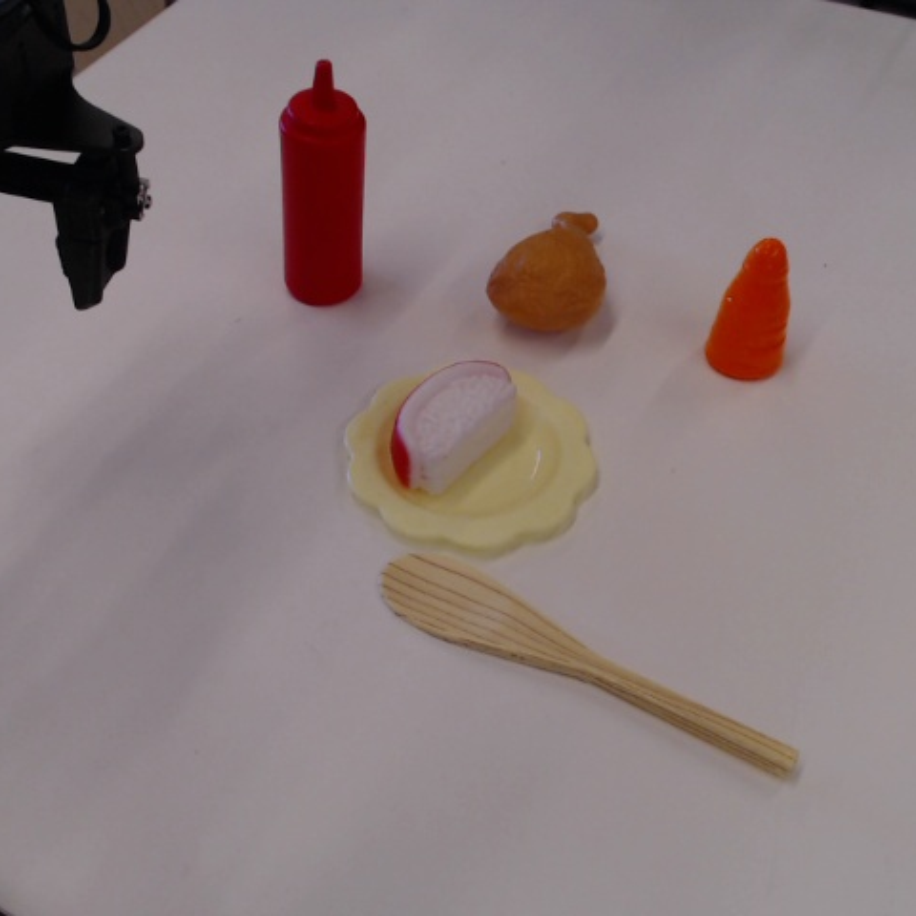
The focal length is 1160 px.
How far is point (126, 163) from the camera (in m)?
0.36
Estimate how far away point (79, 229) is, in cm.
37.6
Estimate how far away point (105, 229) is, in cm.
37.9
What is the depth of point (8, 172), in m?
0.38
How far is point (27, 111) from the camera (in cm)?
36.3
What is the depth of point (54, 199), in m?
0.38
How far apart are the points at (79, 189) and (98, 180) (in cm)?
0.7
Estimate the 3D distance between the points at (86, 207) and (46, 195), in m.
0.02
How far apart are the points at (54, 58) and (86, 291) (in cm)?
7.6
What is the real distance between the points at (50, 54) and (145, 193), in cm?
5.2
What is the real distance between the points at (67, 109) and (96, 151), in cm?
2.3
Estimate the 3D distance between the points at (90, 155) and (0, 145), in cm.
2.8
